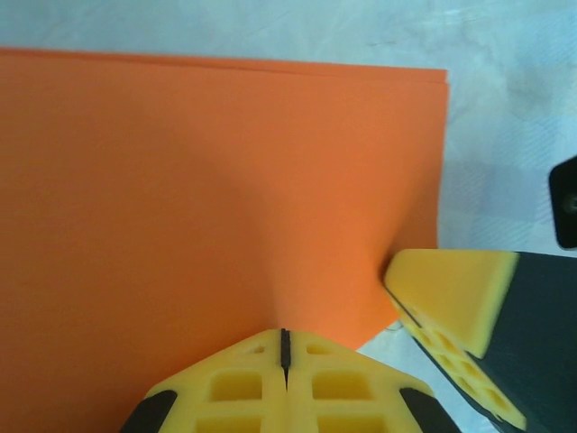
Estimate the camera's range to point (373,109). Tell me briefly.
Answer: About 112 millimeters.
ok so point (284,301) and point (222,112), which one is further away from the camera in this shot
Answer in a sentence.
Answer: I think point (284,301).
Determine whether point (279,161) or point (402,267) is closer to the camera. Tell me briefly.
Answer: Closer: point (279,161)
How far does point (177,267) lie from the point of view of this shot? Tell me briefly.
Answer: Roughly 75 millimeters from the viewpoint.
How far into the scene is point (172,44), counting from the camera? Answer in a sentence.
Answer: I'd say 67 millimeters.
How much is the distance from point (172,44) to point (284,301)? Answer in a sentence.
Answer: I'd say 69 millimeters.
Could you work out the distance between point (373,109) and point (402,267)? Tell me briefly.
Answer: Approximately 56 millimeters.
